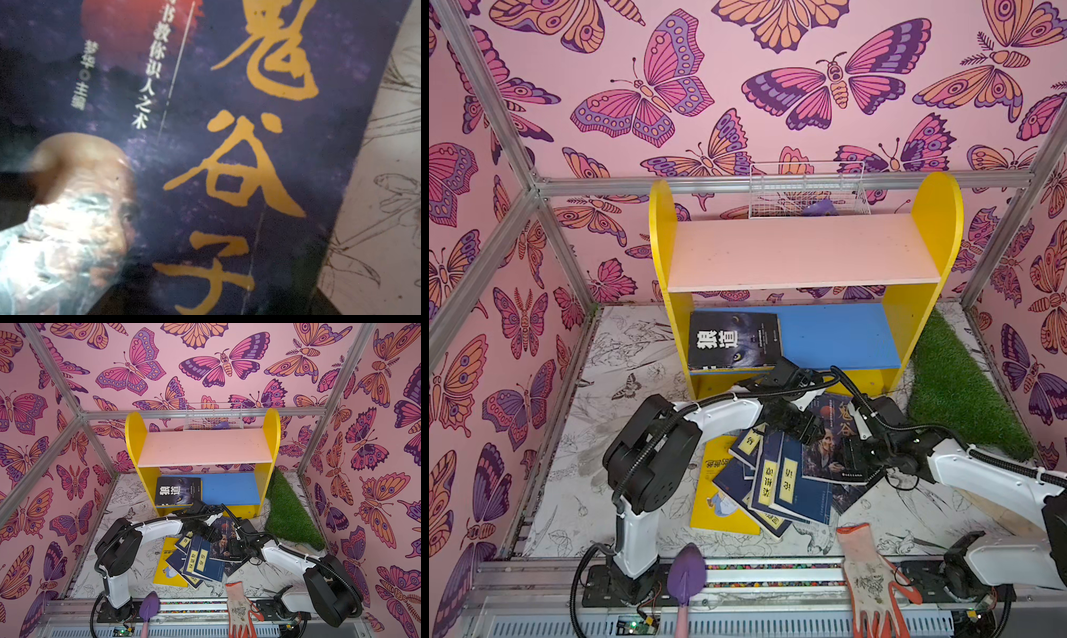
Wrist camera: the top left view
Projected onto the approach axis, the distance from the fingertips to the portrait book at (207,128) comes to 0.018 metres.
